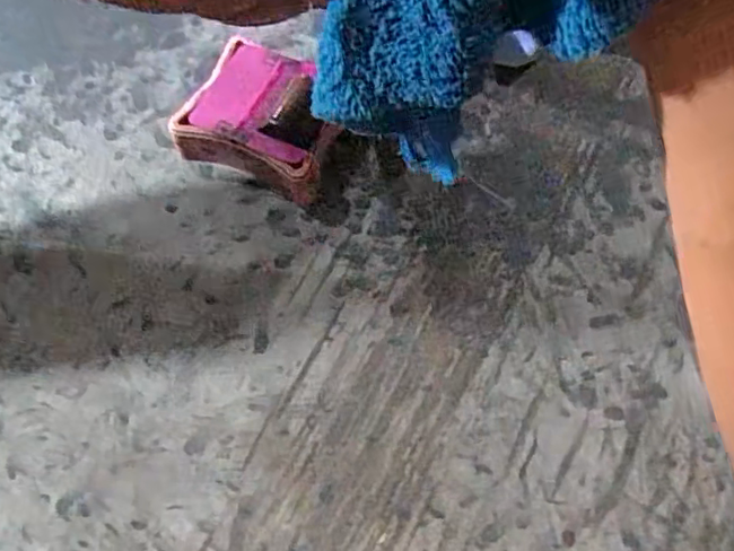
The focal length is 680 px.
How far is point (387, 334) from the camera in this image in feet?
1.471

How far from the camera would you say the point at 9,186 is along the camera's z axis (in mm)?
512

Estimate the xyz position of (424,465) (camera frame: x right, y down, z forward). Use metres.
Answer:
(0.035, 0.116, 0.413)

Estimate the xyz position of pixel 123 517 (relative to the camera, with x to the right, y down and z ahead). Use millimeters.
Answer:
(-146, 145, 405)

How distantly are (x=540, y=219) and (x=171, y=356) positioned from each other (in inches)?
10.67

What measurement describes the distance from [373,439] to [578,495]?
12.6cm

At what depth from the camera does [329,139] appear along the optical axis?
500 millimetres

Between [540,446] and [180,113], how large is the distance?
0.339 m

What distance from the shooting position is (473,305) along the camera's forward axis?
454mm

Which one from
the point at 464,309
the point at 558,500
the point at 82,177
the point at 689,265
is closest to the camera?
the point at 689,265

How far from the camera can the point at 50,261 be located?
485mm

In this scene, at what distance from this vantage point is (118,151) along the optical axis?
52.2cm

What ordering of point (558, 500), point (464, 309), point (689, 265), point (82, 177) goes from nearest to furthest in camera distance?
point (689, 265), point (558, 500), point (464, 309), point (82, 177)

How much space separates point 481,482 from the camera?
1.335ft

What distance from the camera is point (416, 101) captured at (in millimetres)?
242

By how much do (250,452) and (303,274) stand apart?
0.125 metres

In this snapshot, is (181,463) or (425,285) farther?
(425,285)

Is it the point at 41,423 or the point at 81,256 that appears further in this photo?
the point at 81,256

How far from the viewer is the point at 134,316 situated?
46.2cm

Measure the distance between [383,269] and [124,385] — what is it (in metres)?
0.188

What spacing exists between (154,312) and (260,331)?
0.076 m

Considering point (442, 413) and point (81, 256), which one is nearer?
point (442, 413)

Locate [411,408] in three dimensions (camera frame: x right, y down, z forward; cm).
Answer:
(2.8, 8.4, 42.8)
